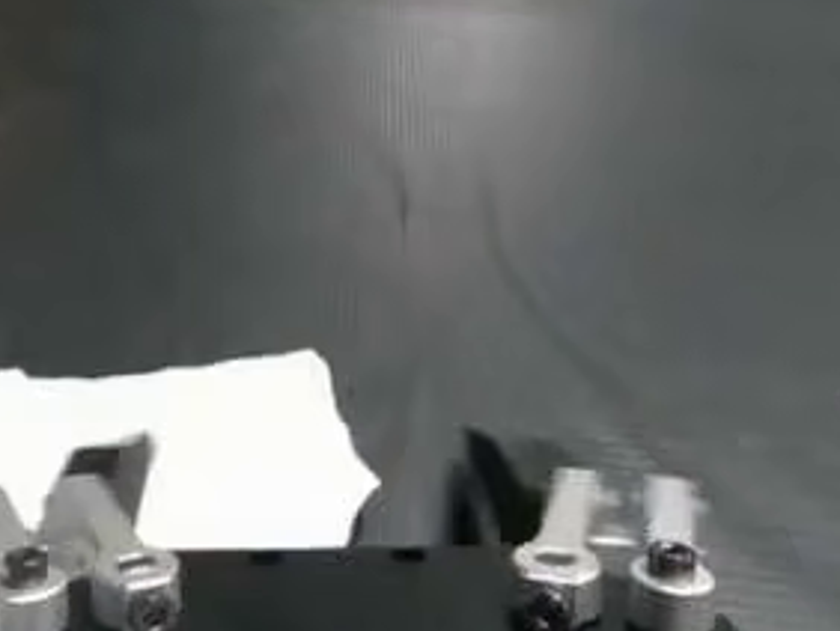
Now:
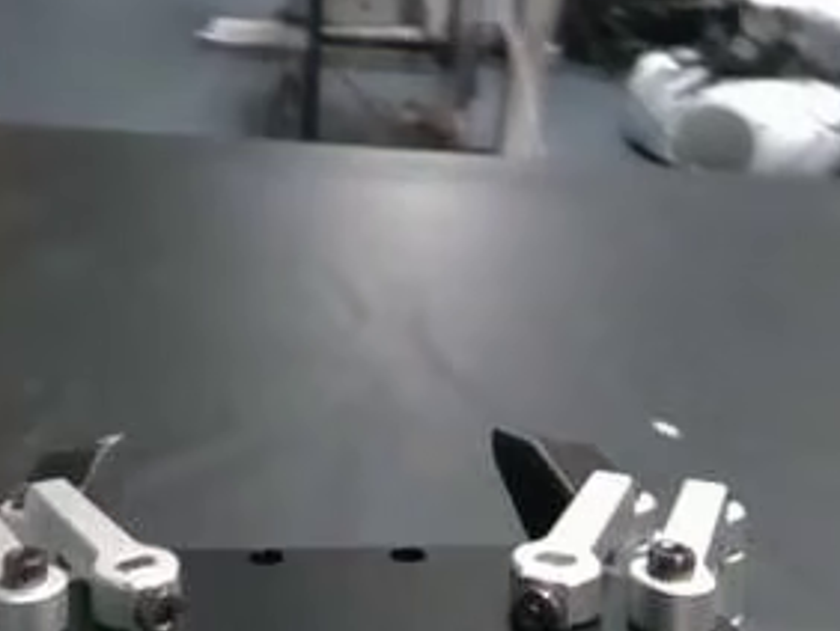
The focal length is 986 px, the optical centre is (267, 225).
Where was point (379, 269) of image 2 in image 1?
[438, 138]
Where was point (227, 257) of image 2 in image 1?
[229, 119]
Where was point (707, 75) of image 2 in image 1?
out of view
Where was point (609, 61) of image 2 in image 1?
out of view
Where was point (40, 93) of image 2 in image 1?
out of view
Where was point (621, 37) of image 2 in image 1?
out of view
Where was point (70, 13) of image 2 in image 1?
out of view
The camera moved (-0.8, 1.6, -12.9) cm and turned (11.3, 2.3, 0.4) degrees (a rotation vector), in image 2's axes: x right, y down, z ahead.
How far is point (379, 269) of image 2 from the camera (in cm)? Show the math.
Same point in image 1: (438, 138)
Lens distortion: small
With the camera's turn undone = (438, 138) rotated by (-11.3, -2.3, -0.4) degrees = (398, 332)
Disparity in y = 332 - 269 = 63 px
Pixels from centre = 332 - 225 = 107 px
Depth = (focal length · move down - pixels from centre · move ahead) / disparity = (986 · 1.6 - 107 · (-12.9)) / 63 = (1577.6 - (-1380.3)) / 63 = 2957.9 / 63 = 47.0 cm
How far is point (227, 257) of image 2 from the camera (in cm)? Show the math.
Same point in image 1: (229, 119)
Lens distortion: small
With the camera's turn undone = (229, 119) rotated by (-11.3, -2.3, -0.4) degrees = (189, 315)
Disparity in y = 315 - 257 = 58 px
Pixels from centre = 315 - 225 = 90 px
Depth = (focal length · move down - pixels from centre · move ahead) / disparity = (986 · 1.6 - 90 · (-12.9)) / 58 = (1577.6 - (-1161)) / 58 = 2738.6 / 58 = 47.2 cm
